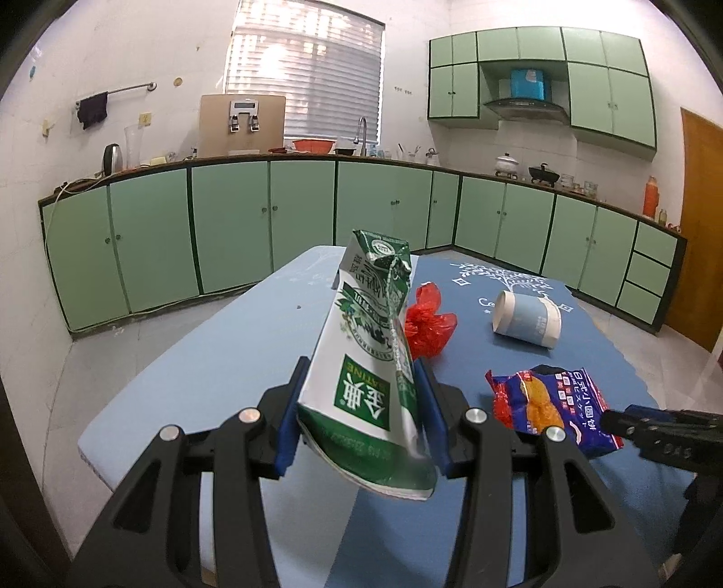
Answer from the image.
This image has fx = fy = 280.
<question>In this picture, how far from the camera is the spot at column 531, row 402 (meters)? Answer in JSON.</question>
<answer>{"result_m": 0.158}</answer>
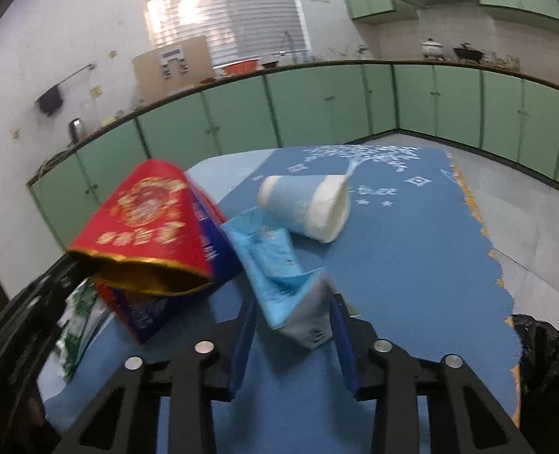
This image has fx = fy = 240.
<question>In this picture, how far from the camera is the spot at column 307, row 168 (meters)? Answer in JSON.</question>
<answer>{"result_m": 0.374}</answer>
